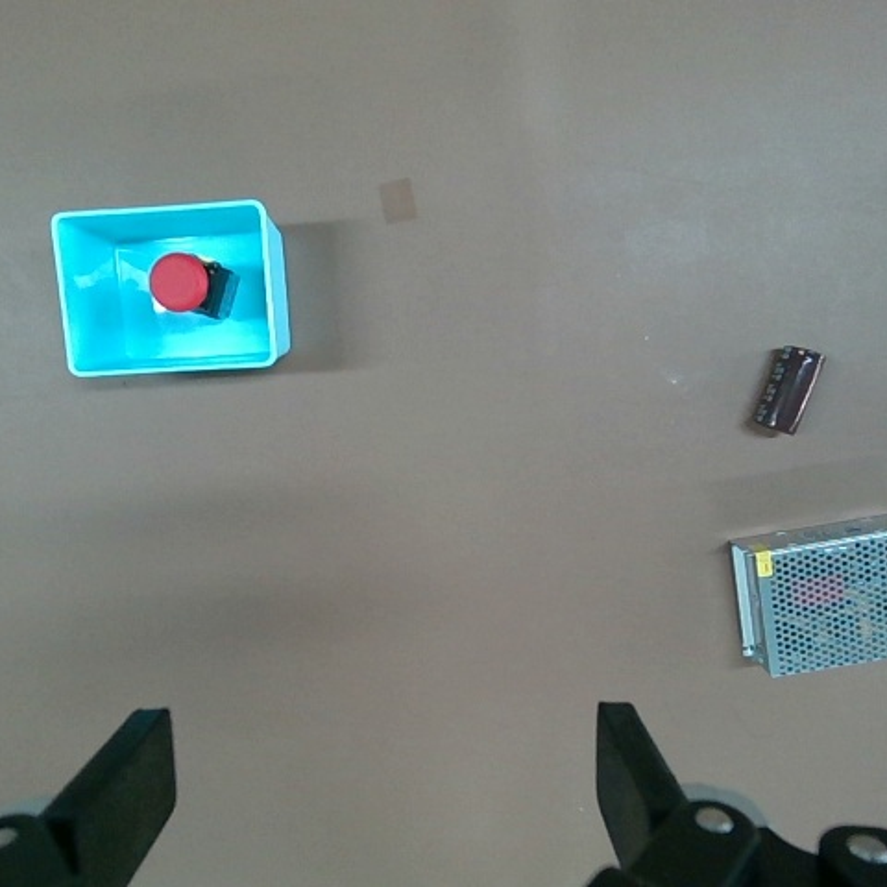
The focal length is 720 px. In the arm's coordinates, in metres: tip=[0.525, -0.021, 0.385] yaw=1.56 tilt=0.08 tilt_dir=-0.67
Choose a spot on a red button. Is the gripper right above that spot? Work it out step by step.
Red button: at (180, 281)
Going straight down, the gripper lands at: (447, 452)
Offset right in the picture ≈ -0.170 m
Offset up in the picture ≈ 0.128 m
Picture right, in the arm's axes = (cos(yaw), sin(yaw)) = (cos(1.56), sin(1.56)) = (0.011, 1.000)
Picture up, in the arm's axes = (-sin(yaw), cos(yaw)) = (-1.000, 0.011)
Move = offset right × picture right + offset up × picture up = -0.170 × (0.011, 1.000) + 0.128 × (-1.000, 0.011) = (-0.130, -0.169) m
Goal = tip + move = (0.525, -0.021) + (-0.130, -0.169) = (0.395, -0.190) m
Distance to move = √((-0.130)² + (-0.169)²) = 0.213 m
Lined up (within 0.02 m)? 0.213 ≥ 0.02, so no
